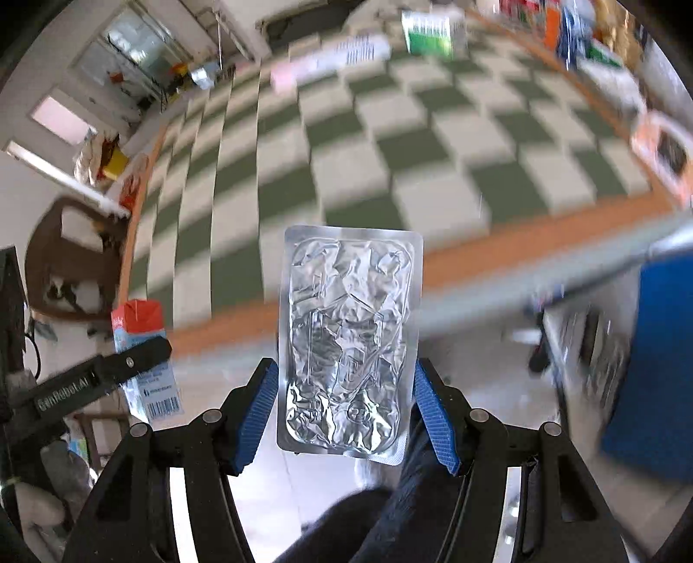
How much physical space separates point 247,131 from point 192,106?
1.169 feet

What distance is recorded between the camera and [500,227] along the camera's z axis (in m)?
0.213

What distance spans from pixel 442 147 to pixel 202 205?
0.331 meters

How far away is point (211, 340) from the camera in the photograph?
0.896 feet

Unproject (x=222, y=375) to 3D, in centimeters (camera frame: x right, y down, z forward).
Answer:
(-14.5, 9.6, 28.1)

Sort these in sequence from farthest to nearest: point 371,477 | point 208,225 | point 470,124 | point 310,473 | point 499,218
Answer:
point 310,473 > point 371,477 > point 208,225 > point 470,124 > point 499,218

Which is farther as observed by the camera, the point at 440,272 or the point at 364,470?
the point at 364,470

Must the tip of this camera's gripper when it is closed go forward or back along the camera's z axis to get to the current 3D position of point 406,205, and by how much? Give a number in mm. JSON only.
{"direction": "forward", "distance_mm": 115}

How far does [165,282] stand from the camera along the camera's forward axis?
324mm

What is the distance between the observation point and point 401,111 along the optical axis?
27.8cm

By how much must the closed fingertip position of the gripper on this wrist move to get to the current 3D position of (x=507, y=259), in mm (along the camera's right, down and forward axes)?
(142, -67, 75)

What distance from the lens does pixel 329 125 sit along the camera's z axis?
305 millimetres

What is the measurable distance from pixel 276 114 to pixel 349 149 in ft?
0.575

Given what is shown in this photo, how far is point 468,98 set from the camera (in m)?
0.258

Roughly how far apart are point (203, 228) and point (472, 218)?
32.8 centimetres

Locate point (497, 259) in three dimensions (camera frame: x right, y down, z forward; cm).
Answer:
(13.3, -3.0, 20.7)

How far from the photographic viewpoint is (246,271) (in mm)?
280

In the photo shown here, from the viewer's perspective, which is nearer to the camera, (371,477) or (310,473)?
(371,477)

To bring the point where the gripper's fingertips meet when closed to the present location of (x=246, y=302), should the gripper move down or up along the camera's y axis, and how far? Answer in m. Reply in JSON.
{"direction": "up", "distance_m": 0.028}

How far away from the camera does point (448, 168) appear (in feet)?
0.791

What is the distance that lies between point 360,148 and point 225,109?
36.5 centimetres

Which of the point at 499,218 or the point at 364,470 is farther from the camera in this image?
the point at 364,470

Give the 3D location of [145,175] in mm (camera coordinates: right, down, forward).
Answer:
(-471, -278, 452)

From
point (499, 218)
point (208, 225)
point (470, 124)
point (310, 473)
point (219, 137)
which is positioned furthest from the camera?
point (310, 473)

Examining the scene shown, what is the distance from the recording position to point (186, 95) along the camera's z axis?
2321mm

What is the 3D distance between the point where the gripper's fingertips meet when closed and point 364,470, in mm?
882

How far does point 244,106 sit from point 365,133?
28.9 cm
